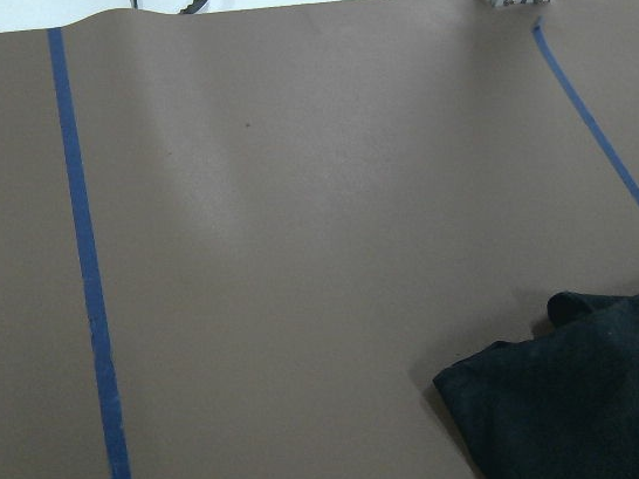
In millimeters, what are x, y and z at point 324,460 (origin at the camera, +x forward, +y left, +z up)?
(297, -3, -121)

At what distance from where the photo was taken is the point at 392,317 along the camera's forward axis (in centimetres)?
34.3

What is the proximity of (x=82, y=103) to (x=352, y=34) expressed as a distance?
222 mm

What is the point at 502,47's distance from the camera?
18.84 inches

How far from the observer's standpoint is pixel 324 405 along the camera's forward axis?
12.23 inches

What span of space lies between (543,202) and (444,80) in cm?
12.8

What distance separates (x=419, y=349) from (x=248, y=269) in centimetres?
11.7

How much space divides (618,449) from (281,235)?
0.234 metres

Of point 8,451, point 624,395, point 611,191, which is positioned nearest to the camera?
point 8,451

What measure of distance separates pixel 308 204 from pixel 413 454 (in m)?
0.170

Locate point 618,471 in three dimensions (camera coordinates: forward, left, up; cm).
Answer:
(30.8, -16.8, -13.0)

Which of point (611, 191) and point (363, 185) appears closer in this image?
point (363, 185)

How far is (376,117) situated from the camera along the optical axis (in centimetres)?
41.8

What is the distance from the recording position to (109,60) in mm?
399

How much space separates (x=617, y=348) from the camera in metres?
0.329

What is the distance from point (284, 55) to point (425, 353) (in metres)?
0.253

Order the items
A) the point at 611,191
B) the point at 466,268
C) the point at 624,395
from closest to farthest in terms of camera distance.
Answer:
the point at 624,395, the point at 466,268, the point at 611,191

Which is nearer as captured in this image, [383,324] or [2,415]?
[2,415]

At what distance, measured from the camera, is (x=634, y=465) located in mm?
309

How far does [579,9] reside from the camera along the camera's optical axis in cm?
52.1

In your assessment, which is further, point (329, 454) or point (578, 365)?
point (578, 365)

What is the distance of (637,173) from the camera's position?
436 millimetres

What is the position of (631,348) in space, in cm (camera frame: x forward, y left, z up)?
(33.0, -18.7, -6.5)
